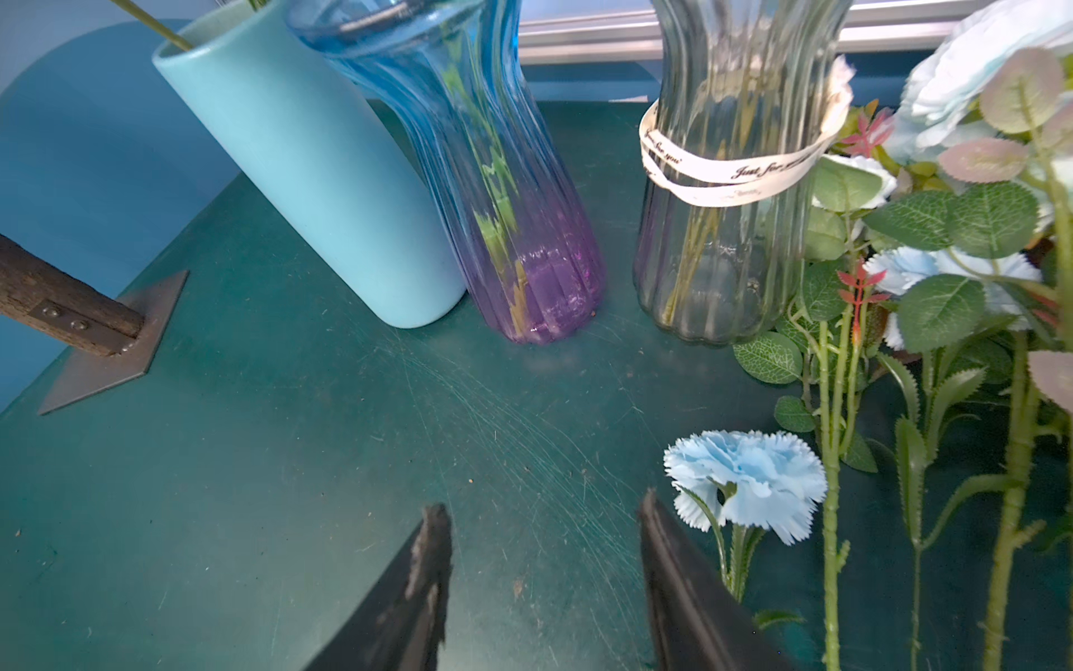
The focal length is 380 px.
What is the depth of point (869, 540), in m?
0.194
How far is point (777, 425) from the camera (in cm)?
23.3
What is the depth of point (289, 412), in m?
0.334
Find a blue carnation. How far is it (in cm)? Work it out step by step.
Pixel: (747, 482)
Edges: (731, 522), (756, 432)
Size in pixels = √((756 - 731)² + (522 - 432)²) = 93 px
True size ≈ 4.2 cm
Distance = focal length · true size / size in pixels = 380 · 4.2 / 93 = 17.2 cm
